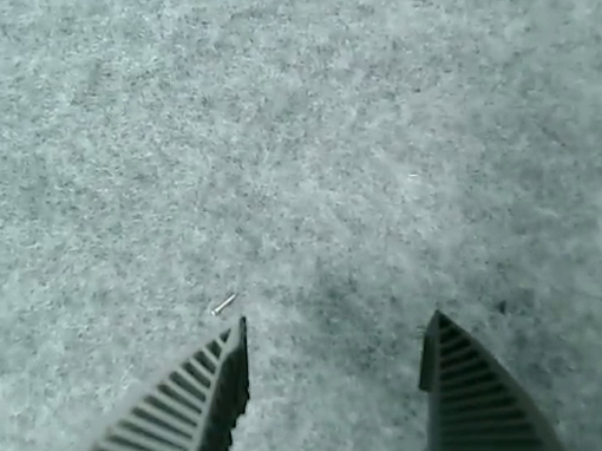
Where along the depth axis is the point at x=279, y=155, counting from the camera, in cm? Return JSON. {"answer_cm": 18.2}
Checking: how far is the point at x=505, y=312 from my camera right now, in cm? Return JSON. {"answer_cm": 16.3}
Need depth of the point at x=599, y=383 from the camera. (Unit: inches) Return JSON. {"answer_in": 6.1}
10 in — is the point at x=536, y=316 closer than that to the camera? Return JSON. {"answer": true}
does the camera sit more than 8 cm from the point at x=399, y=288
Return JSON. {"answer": true}
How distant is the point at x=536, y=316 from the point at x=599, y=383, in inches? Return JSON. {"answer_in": 1.0}
